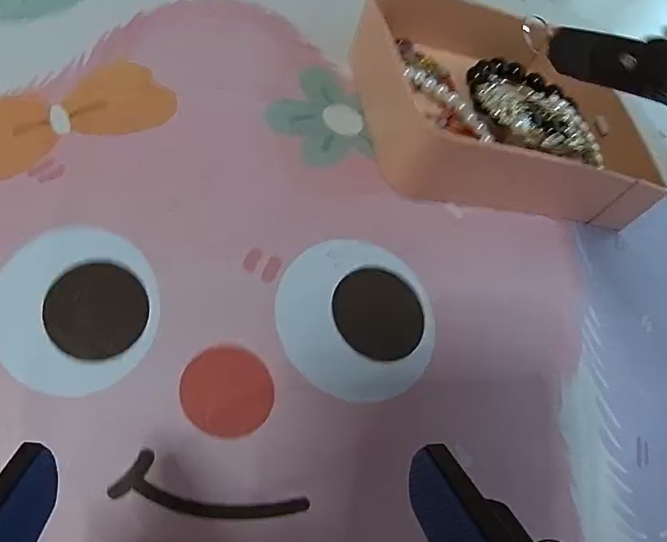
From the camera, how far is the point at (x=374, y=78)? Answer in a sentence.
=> The depth at the point at (x=374, y=78) is 23.7 cm.
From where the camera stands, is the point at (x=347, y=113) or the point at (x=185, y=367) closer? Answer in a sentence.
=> The nearer to the camera, of the point at (x=347, y=113) and the point at (x=185, y=367), is the point at (x=185, y=367).
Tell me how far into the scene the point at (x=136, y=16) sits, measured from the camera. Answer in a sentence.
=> The camera sees the point at (x=136, y=16) at a depth of 24.5 cm.
